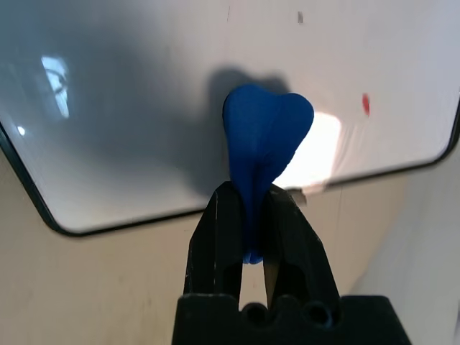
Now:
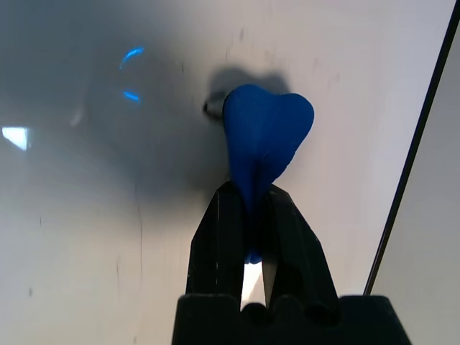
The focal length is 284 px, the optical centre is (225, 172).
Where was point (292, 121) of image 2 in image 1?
on the gripper
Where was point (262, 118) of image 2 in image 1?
moved
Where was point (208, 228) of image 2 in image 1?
on the gripper
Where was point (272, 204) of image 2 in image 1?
on the gripper
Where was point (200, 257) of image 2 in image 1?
on the gripper
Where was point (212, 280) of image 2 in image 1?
on the gripper
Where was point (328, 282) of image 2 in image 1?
on the gripper
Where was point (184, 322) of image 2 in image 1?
on the gripper
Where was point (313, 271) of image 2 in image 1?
on the gripper
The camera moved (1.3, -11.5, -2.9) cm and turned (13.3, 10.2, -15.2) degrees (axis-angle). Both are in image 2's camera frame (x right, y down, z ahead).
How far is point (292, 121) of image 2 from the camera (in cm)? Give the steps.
In image 1: it moves with the camera, so can't triangulate
Depth by eye ≈ 10.7 cm
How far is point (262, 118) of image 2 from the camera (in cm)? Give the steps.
In image 1: it moved, so can't triangulate
Depth by eye ≈ 10.4 cm
